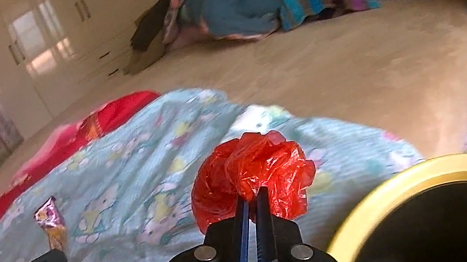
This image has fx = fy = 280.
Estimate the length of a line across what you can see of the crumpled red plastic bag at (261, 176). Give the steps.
Real span ≈ 6.7 cm
Edges: (192, 187), (316, 169)
Span in pixels = √((316 − 192)² + (187 − 169)²) = 125 px
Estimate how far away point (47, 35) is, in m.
2.024
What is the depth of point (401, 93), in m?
0.414
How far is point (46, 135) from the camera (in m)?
1.172
